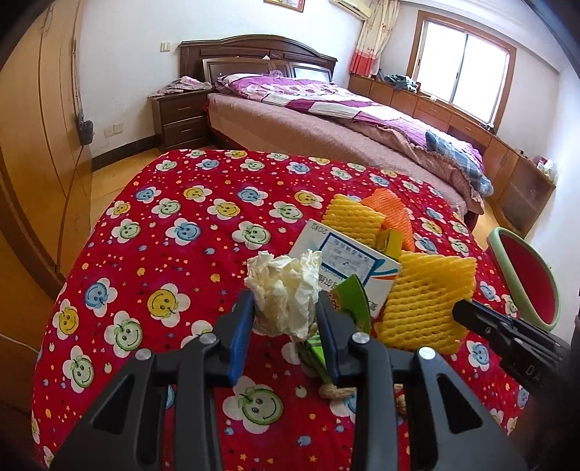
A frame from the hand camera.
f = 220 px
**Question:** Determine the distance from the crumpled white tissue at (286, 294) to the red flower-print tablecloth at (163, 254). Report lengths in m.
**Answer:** 0.154 metres.

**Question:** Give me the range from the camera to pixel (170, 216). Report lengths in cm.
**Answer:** 23.2 centimetres.

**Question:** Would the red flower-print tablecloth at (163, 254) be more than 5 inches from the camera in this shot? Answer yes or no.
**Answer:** Yes.

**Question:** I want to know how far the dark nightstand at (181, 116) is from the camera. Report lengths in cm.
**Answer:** 141.5 centimetres.

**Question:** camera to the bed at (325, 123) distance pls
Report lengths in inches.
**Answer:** 39.5 inches.

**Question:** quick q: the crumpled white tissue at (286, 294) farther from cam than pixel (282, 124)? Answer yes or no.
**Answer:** No.

